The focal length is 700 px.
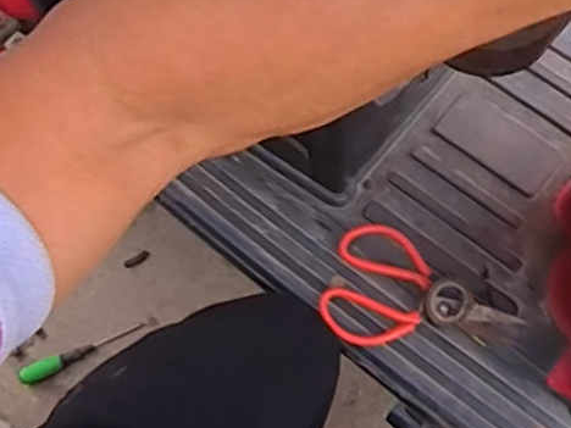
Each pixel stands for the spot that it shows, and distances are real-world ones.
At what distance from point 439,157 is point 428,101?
0.221 feet

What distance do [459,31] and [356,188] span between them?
1.646 feet

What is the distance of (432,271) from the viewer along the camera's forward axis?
2.324 feet

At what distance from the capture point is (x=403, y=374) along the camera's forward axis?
0.684 metres

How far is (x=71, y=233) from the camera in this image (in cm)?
24.0

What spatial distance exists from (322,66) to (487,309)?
1.668 ft

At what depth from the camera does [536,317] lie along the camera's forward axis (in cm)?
69.6

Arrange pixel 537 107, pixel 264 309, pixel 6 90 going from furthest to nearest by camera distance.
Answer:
pixel 537 107, pixel 264 309, pixel 6 90

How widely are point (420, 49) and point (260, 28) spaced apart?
6.2 centimetres

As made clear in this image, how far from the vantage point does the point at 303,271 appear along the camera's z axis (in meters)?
0.733

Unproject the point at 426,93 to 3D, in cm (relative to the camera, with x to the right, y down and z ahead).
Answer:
(15.6, -13.4, 77.3)

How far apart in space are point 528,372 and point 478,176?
21.4 cm

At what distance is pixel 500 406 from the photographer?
2.186 feet

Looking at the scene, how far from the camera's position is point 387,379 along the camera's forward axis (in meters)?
0.697

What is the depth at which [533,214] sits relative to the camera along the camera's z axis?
73.3 centimetres

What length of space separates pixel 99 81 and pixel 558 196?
611 mm

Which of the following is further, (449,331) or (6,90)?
(449,331)

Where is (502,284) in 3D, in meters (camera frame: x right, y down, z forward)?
(0.221, 0.072, 0.711)

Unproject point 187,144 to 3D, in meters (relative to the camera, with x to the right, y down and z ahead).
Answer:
(-0.038, -0.027, 0.273)

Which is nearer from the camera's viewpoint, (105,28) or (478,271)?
(105,28)

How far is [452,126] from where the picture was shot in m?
0.778

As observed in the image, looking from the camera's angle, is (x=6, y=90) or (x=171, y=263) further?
(x=171, y=263)

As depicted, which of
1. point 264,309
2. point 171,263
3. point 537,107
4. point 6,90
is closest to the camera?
point 6,90
